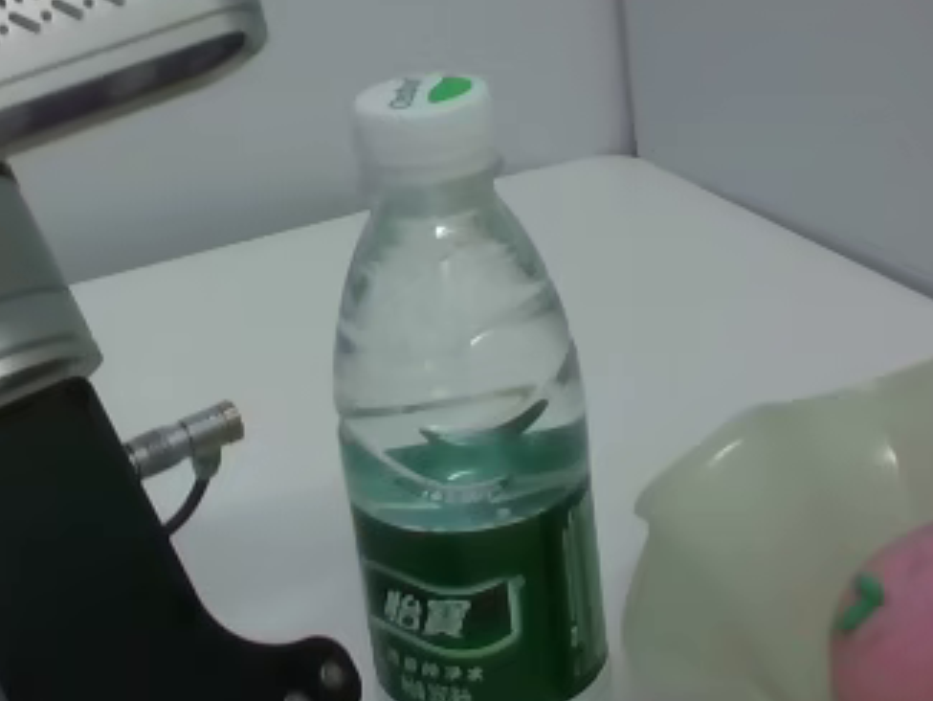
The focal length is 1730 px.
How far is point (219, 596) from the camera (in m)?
0.541
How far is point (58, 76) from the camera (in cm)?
27.7
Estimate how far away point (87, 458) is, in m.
0.322
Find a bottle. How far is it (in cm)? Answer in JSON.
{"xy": [472, 484], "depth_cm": 39.4}
